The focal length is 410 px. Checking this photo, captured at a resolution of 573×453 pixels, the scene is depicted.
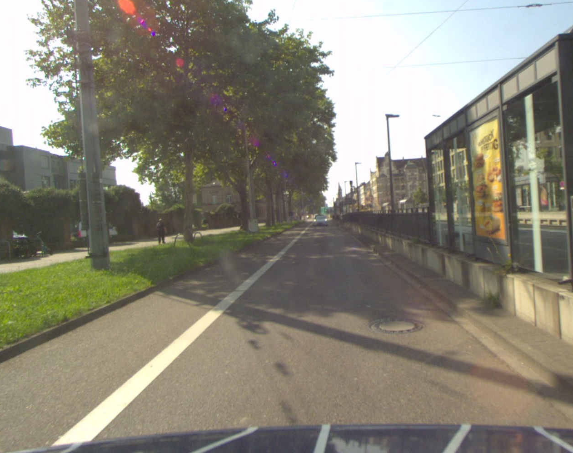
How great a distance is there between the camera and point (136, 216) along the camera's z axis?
36.1 meters

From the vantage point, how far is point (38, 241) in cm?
2126

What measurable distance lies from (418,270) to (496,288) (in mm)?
4515

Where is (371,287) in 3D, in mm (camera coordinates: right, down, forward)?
(1844, 1279, 8620)

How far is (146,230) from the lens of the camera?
38108 millimetres

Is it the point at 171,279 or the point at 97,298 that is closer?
the point at 97,298

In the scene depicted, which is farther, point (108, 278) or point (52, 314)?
point (108, 278)

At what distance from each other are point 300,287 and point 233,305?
6.30 feet

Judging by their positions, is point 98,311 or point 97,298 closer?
point 98,311

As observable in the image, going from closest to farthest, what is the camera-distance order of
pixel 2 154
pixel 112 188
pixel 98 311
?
1. pixel 98 311
2. pixel 112 188
3. pixel 2 154

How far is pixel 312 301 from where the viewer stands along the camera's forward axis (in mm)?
7774

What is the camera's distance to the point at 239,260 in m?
15.7

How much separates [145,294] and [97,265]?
4.69 meters

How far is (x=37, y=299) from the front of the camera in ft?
28.6

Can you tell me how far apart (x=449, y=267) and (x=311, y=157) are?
41993 mm

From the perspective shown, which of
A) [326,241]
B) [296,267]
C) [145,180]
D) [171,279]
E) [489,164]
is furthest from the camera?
[145,180]

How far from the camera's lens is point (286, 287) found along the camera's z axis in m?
9.35

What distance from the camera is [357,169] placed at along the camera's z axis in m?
30.6

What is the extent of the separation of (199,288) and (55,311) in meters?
3.22

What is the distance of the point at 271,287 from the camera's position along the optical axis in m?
9.46

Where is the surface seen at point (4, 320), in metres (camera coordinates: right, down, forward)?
(-4.42, 1.48, 7.12)

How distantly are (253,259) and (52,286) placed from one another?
6894 mm

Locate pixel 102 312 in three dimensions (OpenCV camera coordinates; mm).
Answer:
(-3073, 1457, 7438)
